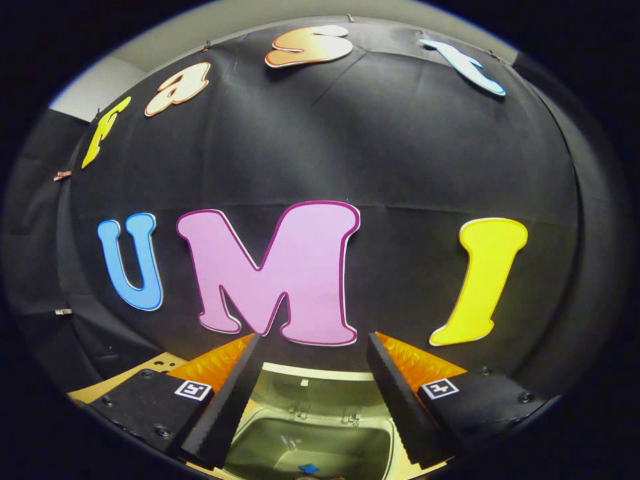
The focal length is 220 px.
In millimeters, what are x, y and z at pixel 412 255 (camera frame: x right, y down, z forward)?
(135, 25, 291)

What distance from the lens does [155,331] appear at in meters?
0.430

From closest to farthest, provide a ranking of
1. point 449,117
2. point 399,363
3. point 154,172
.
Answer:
point 399,363 < point 449,117 < point 154,172

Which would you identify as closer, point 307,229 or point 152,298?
point 307,229

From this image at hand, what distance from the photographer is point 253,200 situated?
1.051 feet

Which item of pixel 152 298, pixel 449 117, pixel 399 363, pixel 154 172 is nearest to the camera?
pixel 399 363

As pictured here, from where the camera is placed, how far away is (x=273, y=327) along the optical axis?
1.156 ft

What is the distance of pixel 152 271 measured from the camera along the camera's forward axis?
0.378 m

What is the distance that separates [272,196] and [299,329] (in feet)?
0.844

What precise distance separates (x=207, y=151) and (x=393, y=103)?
1.102 feet

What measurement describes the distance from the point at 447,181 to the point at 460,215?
0.060 meters

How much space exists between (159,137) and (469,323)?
0.778 meters

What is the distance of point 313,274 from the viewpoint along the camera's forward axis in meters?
0.317

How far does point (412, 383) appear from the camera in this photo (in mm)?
70

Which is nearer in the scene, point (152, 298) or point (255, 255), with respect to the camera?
point (255, 255)

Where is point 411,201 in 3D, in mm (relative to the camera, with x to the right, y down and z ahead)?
(130, -64, 280)

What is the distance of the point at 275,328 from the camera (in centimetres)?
35.3

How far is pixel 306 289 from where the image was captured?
0.323 meters

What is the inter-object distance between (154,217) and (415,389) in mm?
513

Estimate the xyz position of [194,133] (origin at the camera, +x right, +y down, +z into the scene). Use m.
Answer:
(-0.249, -0.247, 0.324)

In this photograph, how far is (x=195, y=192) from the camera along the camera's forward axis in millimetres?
336

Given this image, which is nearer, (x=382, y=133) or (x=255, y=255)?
(x=382, y=133)

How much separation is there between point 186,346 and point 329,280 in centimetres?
48.2
